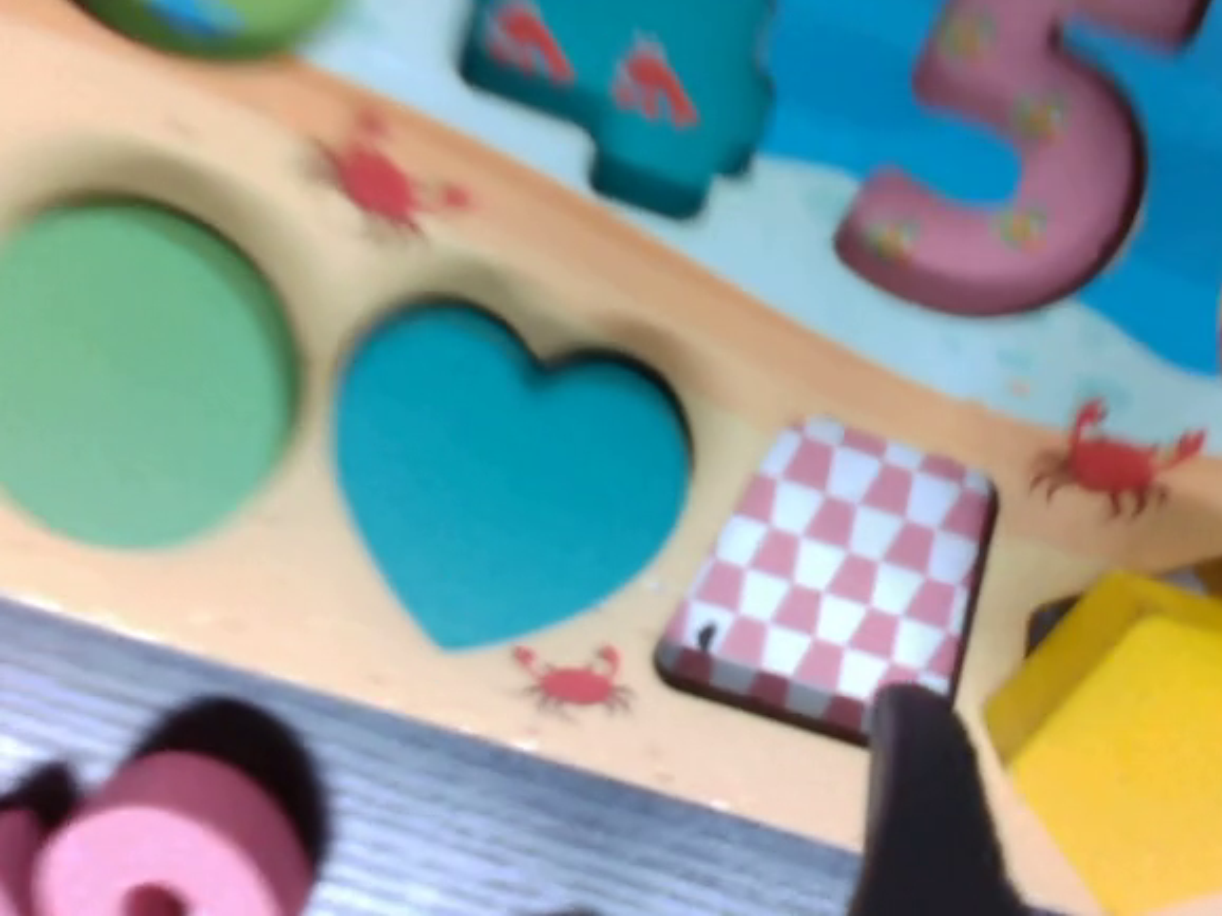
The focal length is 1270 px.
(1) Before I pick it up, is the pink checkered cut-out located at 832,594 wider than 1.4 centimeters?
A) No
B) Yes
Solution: B
